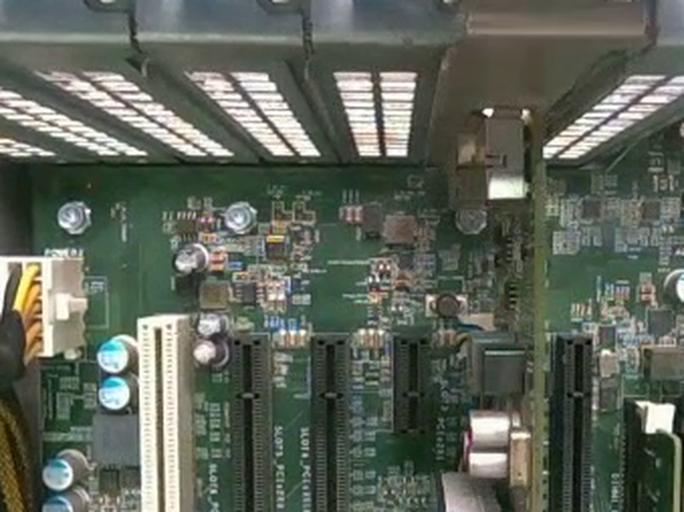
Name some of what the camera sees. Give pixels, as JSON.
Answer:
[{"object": "gpu", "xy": [535, 430]}]

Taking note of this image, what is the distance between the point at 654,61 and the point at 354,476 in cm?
13.5

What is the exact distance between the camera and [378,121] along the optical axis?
0.146m

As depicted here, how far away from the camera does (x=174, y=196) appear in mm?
207

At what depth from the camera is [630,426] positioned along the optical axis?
0.634ft

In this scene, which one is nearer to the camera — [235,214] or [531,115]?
[531,115]

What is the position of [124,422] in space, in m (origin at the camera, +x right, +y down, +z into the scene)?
(-0.054, 0.042, 0.201)

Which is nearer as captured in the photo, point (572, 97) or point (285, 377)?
point (572, 97)

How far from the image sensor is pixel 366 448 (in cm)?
20.2

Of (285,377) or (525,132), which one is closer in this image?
(525,132)

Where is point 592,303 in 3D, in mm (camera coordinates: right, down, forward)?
(64, 12, 199)

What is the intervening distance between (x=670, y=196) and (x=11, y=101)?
0.151 m

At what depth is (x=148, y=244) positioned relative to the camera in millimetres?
207

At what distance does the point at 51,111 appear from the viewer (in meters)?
0.141

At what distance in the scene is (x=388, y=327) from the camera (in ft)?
0.664

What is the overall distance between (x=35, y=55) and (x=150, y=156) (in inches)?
3.52

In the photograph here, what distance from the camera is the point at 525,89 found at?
11.8cm

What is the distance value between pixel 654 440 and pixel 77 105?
0.462 feet
